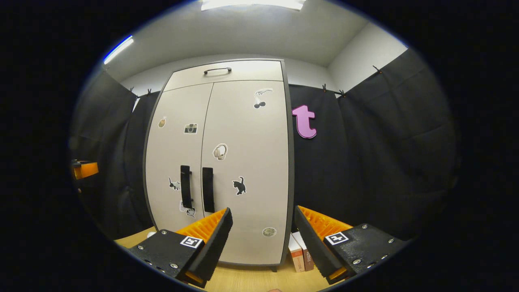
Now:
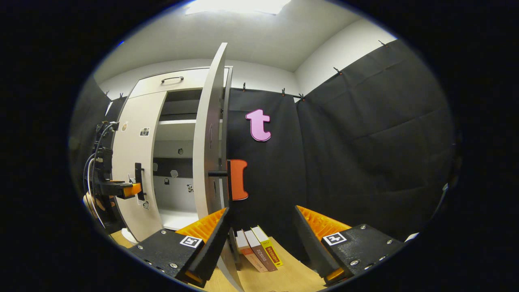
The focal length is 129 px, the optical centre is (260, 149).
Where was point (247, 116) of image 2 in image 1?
[293, 112]
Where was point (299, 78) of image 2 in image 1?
[334, 74]
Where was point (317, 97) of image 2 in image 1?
[360, 95]
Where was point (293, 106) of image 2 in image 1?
[336, 103]
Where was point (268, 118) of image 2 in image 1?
[313, 115]
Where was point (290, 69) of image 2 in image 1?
[323, 64]
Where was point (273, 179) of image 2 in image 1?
[320, 178]
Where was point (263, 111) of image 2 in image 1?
[308, 107]
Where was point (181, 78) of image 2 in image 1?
[228, 69]
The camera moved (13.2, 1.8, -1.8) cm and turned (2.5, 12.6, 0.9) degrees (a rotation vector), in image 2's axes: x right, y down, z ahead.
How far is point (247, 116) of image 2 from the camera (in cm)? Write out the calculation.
Match in image 1: (293, 112)
Lens distortion: too large to triangulate
Estimated depth ≈ 91.4 cm
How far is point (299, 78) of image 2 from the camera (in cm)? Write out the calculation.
Match in image 1: (334, 74)
Lens distortion: too large to triangulate
Estimated depth ≈ 160.3 cm
